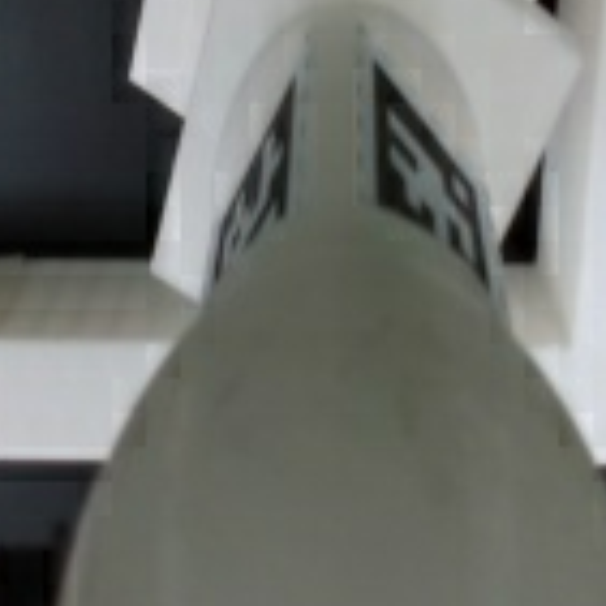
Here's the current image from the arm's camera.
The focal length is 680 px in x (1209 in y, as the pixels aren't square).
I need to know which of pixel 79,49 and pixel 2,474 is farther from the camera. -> Pixel 2,474 lies farther out.
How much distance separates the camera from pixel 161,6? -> It's about 171 mm away.
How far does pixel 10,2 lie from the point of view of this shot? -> 183 mm from the camera.
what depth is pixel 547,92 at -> It's about 150 mm away.
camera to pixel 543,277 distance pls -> Pixel 543,277 sits about 188 mm away.
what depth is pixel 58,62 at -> It's roughly 187 mm from the lens.
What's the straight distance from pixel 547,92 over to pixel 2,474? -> Close to 177 mm.
